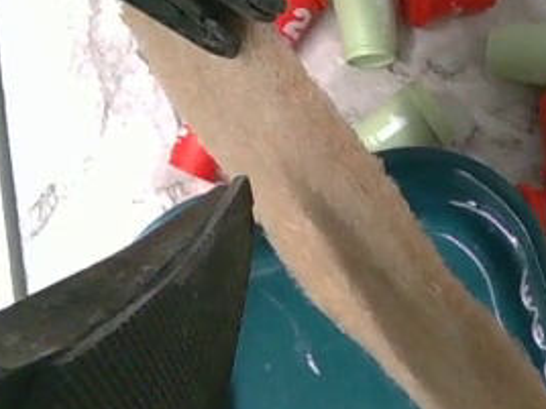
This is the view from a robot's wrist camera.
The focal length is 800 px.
- How far off is the tan fibre sheet at column 369, row 249 from whoever took this picture (millimeters)? Answer in JSON.
- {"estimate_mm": 143}
- depth of the spot at column 361, row 82
I need it in millimeters. Answer in JSON.
- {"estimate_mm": 377}
- Not the pixel distance, the real one: how far is the spot at column 208, row 359 from the tan fibre sheet at column 369, row 249 (millimeters)? Answer in JSON.
- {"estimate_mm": 38}
